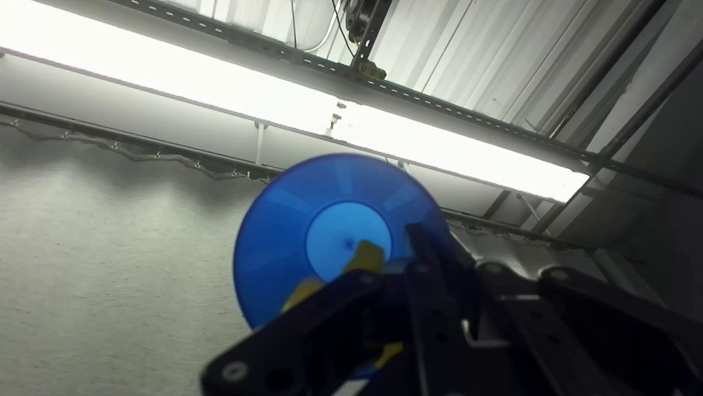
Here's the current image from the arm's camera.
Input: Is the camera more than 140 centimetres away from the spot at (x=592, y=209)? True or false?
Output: true
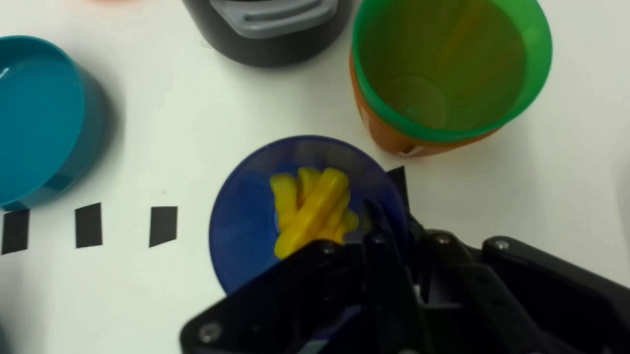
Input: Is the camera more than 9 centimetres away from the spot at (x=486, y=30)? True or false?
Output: true
